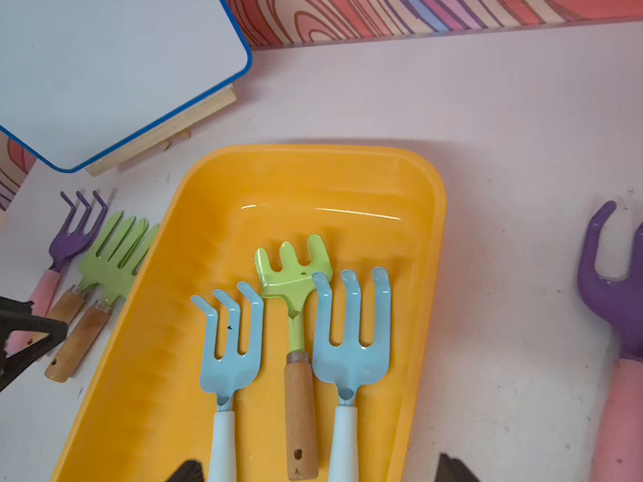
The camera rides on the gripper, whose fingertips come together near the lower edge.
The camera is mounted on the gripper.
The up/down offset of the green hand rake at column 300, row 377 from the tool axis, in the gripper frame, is 10.3 cm down.
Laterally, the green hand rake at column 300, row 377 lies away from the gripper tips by 2.3 cm left.
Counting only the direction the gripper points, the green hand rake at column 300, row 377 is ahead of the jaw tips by 15.6 cm.
